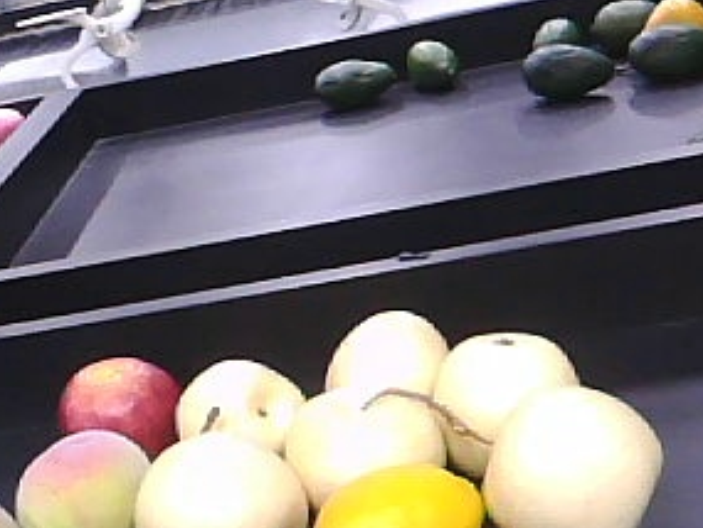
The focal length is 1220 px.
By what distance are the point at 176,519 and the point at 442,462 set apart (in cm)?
14.5

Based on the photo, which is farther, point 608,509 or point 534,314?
point 534,314

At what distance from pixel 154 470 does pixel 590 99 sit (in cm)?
88.0

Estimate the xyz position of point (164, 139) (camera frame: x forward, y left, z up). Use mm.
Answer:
(1550, 239, 157)

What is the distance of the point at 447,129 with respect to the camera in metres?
1.342

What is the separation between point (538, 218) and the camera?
902 millimetres

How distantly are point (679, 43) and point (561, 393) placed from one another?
83.7 centimetres

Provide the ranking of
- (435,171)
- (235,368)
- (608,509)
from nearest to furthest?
(608,509) < (235,368) < (435,171)

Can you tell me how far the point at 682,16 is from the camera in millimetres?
1383

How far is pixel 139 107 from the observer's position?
1601mm

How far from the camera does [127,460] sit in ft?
2.149

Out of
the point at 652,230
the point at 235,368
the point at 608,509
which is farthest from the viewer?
the point at 652,230

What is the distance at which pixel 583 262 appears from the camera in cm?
80.0

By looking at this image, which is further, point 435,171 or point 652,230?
point 435,171

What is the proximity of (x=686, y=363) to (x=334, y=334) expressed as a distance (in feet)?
0.735

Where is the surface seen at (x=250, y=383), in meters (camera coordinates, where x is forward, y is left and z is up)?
(0.687, 0.058, -0.068)

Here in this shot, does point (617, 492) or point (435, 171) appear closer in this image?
point (617, 492)

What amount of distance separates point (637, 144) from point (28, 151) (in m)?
0.626

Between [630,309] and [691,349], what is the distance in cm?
5.3

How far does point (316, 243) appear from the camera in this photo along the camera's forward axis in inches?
35.72

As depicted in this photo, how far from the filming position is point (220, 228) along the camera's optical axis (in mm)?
1160

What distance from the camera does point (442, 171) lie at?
1.199 m

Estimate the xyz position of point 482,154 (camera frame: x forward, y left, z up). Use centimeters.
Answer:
(122.9, -12.8, 10.7)
